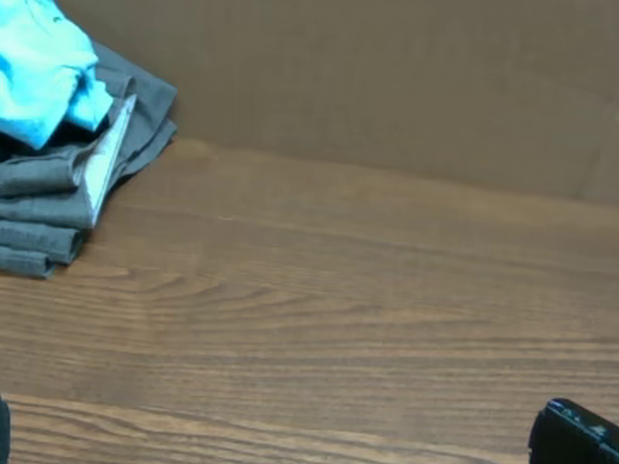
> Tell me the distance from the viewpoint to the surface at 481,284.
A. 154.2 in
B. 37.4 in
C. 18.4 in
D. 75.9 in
C.
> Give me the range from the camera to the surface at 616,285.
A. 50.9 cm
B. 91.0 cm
A.
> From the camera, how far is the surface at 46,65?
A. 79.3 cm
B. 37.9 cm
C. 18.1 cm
B.
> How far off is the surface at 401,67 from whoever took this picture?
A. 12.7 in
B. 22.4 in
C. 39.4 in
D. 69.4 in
B.
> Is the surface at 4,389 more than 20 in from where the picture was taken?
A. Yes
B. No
B.
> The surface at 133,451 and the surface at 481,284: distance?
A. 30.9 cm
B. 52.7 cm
A.
